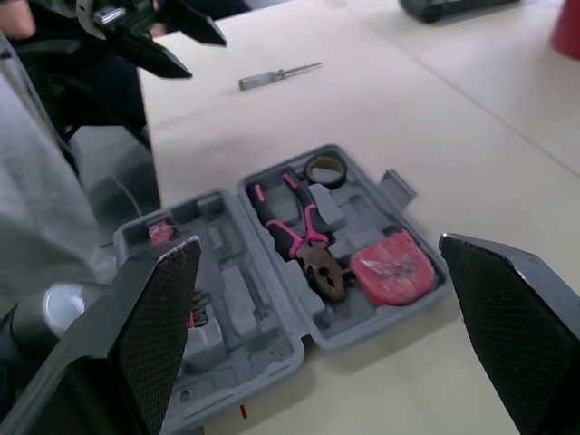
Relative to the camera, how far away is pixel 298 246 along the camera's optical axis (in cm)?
30.6

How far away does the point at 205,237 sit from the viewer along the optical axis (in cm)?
33.8

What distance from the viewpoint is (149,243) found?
34.7 cm

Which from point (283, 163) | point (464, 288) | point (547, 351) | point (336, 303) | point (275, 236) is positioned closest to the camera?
point (547, 351)

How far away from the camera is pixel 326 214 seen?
0.327 m

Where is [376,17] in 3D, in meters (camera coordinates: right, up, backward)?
(0.146, 0.347, -0.604)

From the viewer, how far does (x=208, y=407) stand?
0.228 metres

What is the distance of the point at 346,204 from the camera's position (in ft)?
1.114

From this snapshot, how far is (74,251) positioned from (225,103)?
586 mm

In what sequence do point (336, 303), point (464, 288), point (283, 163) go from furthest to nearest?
1. point (283, 163)
2. point (336, 303)
3. point (464, 288)

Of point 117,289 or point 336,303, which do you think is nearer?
point 117,289

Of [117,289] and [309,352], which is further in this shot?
[309,352]

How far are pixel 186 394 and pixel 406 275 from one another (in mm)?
182

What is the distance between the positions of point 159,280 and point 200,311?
227 millimetres

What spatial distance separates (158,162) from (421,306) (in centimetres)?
34.3

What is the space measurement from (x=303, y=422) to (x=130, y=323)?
8.21 inches

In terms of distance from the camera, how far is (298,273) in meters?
0.292

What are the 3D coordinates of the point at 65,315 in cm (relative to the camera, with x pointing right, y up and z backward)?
(-25.3, -10.9, -39.0)

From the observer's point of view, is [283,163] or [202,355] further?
[283,163]

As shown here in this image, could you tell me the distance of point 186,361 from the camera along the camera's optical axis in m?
0.257

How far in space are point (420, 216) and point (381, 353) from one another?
0.443ft

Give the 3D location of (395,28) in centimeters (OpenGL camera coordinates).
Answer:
(16.8, 30.9, -56.9)

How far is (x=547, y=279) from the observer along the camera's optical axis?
0.068 m
